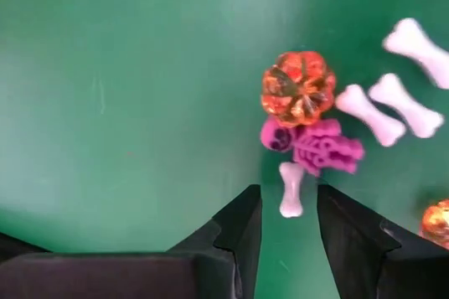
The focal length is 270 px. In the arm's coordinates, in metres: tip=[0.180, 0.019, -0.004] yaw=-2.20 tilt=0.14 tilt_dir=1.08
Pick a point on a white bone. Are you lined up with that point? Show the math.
White bone: at (291, 190)
Spot straight below the gripper: (289, 195)
Error right in the picture ~ 0.001 m
Error up in the picture ~ 0.002 m
Picture right, in the arm's axes = (cos(yaw), sin(yaw)) = (cos(-2.20), sin(-2.20)) = (-0.589, -0.808)
Picture up, in the arm's axes = (-sin(yaw), cos(yaw)) = (0.808, -0.589)
Move = error right * picture right + error up * picture up = 0.001 * (-0.589, -0.808) + 0.002 * (0.808, -0.589) = (0.001, -0.002) m
Target = tip + move = (0.180, 0.019) + (0.001, -0.002) = (0.181, 0.017) m
Length of the move = sqrt(0.001**2 + (-0.002)**2) = 0.002 m
Lined up (within 0.02 m)? 0.002 < 0.02, so yes
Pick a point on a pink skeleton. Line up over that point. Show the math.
Pink skeleton: at (318, 148)
Spot straight below the gripper: (289, 195)
Error right in the picture ~ 0.010 m
Error up in the picture ~ 0.022 m
Picture right, in the arm's axes = (cos(yaw), sin(yaw)) = (cos(-2.20), sin(-2.20)) = (-0.589, -0.808)
Picture up, in the arm's axes = (-sin(yaw), cos(yaw)) = (0.808, -0.589)
Move = error right * picture right + error up * picture up = 0.010 * (-0.589, -0.808) + 0.022 * (0.808, -0.589) = (0.012, -0.021) m
Target = tip + move = (0.180, 0.019) + (0.012, -0.021) = (0.192, -0.002) m
Length of the move = sqrt(0.012**2 + (-0.021)**2) = 0.024 m
Lined up before the move (within 0.02 m)? 0.024 >= 0.02, so no
